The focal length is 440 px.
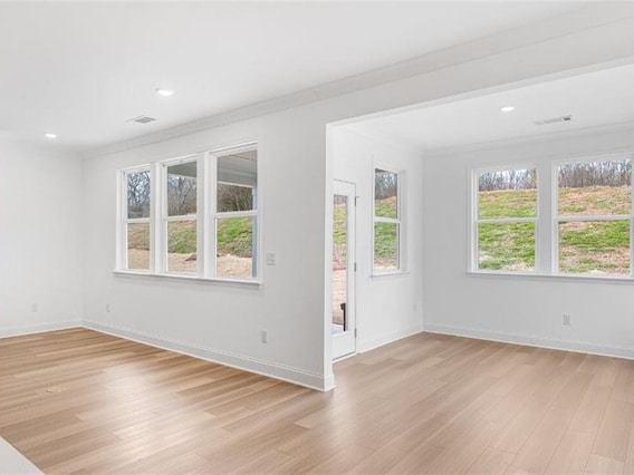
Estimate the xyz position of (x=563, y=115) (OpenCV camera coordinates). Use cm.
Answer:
(263, -130, 463)

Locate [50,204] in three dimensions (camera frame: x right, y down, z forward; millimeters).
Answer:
(-3930, -486, 6630)

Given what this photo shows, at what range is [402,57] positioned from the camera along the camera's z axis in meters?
3.24

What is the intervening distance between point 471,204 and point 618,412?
334 centimetres

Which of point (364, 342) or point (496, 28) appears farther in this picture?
point (364, 342)

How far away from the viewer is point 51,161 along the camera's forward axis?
6.64m

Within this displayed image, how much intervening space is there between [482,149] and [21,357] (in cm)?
629

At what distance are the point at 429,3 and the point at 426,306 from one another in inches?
191

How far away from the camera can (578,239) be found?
535 centimetres

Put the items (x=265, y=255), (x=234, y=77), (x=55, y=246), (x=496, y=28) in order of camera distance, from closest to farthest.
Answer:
(x=496, y=28) → (x=234, y=77) → (x=265, y=255) → (x=55, y=246)

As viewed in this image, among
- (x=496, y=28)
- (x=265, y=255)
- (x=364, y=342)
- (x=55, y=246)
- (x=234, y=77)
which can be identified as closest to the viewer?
(x=496, y=28)

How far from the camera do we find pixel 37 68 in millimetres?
3513

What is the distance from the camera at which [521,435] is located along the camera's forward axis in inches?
118

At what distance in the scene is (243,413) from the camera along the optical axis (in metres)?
3.42

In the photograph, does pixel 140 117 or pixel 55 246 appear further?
pixel 55 246

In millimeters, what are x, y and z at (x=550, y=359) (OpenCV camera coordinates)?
(2656, 1388, 4930)

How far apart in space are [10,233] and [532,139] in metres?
7.16

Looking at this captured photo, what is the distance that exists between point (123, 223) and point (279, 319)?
10.9ft

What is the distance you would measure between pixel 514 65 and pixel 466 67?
33 centimetres

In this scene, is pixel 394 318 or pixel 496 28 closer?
pixel 496 28

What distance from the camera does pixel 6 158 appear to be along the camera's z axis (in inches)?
244

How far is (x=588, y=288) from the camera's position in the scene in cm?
521

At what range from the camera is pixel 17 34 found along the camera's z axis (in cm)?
294
